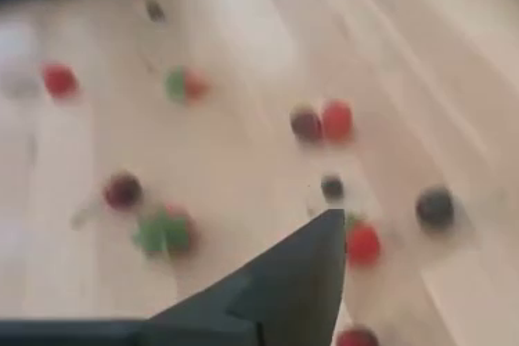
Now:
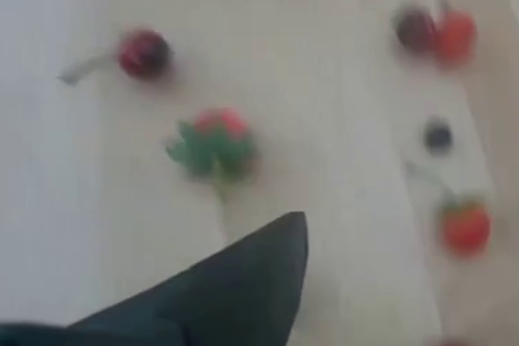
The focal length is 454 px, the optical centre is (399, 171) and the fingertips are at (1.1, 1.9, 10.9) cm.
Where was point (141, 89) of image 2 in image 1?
[121, 216]
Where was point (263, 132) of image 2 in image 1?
[203, 218]
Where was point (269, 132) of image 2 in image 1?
[207, 217]
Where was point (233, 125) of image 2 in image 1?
[171, 210]
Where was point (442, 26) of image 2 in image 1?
[325, 116]
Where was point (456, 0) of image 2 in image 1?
[339, 98]
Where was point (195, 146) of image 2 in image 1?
[146, 230]
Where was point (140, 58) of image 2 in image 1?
[117, 192]
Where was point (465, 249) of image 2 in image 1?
[365, 261]
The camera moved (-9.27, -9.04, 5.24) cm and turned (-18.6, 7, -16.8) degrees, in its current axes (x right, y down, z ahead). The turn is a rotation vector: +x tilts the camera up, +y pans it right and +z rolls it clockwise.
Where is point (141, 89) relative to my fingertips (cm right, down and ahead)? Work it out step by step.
Same point in image 1: (121, 216)
Lens distortion: small
With the camera's turn undone = (121, 216) rotated by (18.6, -7, 16.8) degrees = (42, -39)
Disparity in y = -39 - 89 = -128 px
Pixels from centre = -39 - 171 = -210 px
Depth = (focal length × move down - pixels from centre × move ahead) / disparity = (454 × (-9.04) - (-210) × 5.24) / (-128) = (-4104.16 - (-1100.4)) / (-128) = -3003.76 / (-128) = 23.5 cm
Right of the camera ≈ -13.6 cm
Down from the camera ≈ -4.3 cm
Offset = (right, down, depth) - fingertips = (-13.6, -4.3, 23.5) - (1.1, 1.9, 10.9) = (-14.7, -6.2, 12.6) cm
Between the fingers? no
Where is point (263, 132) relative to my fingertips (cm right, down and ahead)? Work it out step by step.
Same point in image 1: (203, 218)
Lens distortion: small
With the camera's turn undone = (203, 218) rotated by (18.6, -7, 16.8) degrees = (140, -6)
Disparity in y = -6 - 132 = -138 px
Pixels from centre = -6 - 171 = -177 px
Depth = (focal length × move down - pixels from centre × move ahead) / disparity = (454 × (-9.04) - (-177) × 5.24) / (-138) = (-4104.16 - (-927.48)) / (-138) = -3176.68 / (-138) = 23.0 cm
Right of the camera = (x - centre x) × depth / focal length = (263 - 399) × 23.0 / 454 = -6.9 cm
Down from the camera = (y - centre y) × depth / focal length = (132 - 171) × 23.0 / 454 = -2.0 cm
Offset = (right, down, depth) - fingertips = (-6.9, -2.0, 23.0) - (1.1, 1.9, 10.9) = (-8.0, -3.9, 12.1) cm
Between the fingers? no
